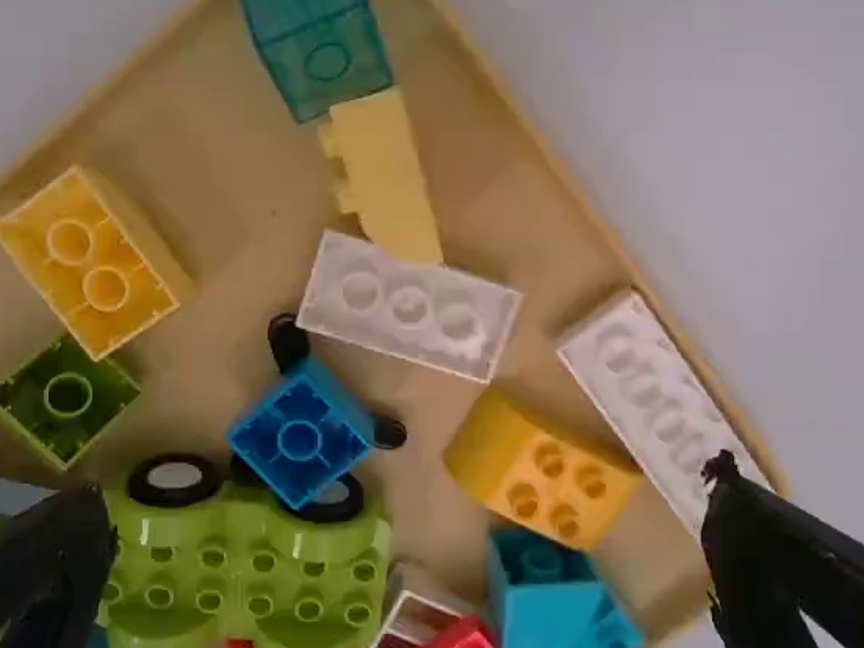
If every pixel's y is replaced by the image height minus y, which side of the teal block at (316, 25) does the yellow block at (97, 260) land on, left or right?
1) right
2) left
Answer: 2
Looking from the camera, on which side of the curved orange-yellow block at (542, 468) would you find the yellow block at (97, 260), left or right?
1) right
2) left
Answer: 2
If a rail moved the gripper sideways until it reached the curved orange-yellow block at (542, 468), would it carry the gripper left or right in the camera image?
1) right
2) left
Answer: 1
